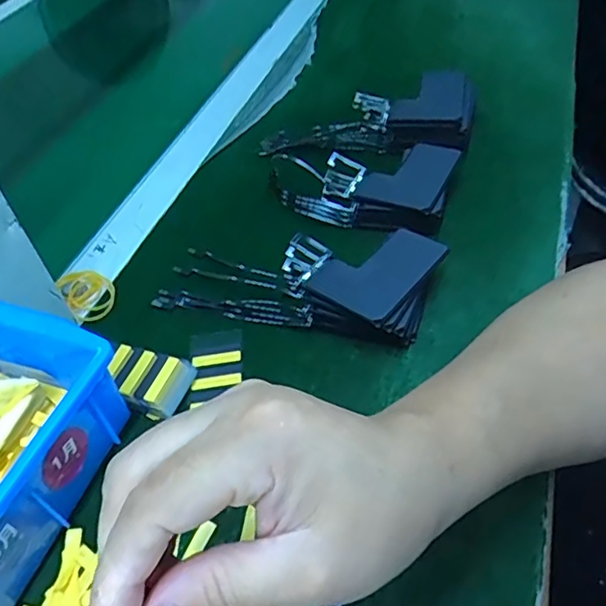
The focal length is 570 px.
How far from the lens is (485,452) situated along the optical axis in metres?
0.197

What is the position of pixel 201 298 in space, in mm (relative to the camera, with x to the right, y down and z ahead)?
(-69, -3, 385)

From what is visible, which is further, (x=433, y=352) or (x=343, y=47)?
(x=343, y=47)

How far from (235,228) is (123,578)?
1.076 ft

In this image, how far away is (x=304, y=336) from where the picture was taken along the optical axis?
1.165 ft

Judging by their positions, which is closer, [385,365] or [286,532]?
[286,532]

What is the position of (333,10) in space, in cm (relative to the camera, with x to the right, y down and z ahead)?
(3.6, -34.0, 66.2)

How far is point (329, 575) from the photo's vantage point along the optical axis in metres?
0.161

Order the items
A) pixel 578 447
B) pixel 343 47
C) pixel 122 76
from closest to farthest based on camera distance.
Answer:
pixel 578 447 < pixel 343 47 < pixel 122 76

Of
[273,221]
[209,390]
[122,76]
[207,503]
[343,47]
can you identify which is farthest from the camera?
[122,76]

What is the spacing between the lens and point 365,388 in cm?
32.5

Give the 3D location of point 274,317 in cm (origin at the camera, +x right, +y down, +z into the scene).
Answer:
(-1.8, 0.9, 36.0)

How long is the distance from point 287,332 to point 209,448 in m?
0.204

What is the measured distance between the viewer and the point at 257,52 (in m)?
0.657

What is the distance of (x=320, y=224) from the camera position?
0.425 metres

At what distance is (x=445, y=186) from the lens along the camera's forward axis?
425 mm

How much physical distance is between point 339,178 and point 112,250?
0.181m

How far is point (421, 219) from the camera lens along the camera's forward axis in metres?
0.398

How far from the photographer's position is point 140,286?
40.3 centimetres

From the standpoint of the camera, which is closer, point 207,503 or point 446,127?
point 207,503

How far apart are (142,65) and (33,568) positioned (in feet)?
5.627

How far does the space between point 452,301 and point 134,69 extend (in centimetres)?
164.8

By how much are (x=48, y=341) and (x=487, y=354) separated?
0.215 meters
